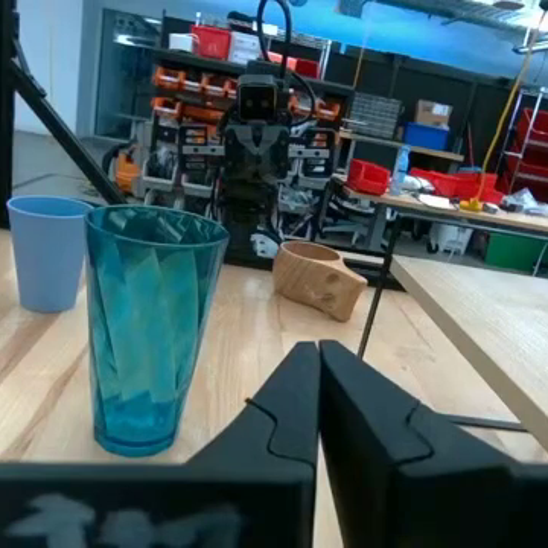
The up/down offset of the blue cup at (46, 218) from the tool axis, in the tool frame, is 55 mm down.
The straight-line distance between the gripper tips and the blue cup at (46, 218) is 418 mm.
